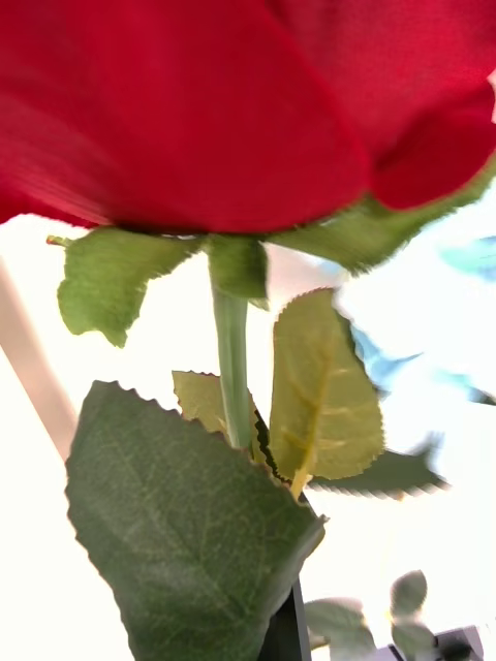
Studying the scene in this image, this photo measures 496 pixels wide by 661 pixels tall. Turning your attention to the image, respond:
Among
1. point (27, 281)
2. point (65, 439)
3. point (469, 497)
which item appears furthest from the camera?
point (469, 497)

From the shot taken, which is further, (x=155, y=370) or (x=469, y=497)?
(x=469, y=497)

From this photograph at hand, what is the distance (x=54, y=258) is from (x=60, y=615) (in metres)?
0.26

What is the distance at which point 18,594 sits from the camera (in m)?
0.27

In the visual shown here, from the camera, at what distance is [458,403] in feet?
0.79

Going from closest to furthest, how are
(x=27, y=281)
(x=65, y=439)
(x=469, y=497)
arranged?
(x=27, y=281) < (x=65, y=439) < (x=469, y=497)

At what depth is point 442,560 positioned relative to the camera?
0.30 metres

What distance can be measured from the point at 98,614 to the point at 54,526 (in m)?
0.09

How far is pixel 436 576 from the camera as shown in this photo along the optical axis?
0.31 meters

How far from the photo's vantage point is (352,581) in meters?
0.30

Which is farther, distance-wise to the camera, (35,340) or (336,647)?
(336,647)

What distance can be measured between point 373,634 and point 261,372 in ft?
0.87

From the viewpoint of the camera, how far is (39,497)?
0.24m

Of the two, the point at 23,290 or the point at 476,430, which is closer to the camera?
the point at 23,290

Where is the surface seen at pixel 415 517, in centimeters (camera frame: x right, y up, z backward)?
(11.8, -13.0, -27.9)

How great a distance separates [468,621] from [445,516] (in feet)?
0.45

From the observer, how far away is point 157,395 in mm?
219

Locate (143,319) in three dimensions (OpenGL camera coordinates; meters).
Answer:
(-0.051, 0.005, -0.202)

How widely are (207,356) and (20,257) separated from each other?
10.0 centimetres

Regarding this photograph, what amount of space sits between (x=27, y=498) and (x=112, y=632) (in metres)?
0.14

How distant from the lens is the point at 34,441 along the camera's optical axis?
0.22 m

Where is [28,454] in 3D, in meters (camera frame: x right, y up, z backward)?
(-0.122, -0.070, -0.226)

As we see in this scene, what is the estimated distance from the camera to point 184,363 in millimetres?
213
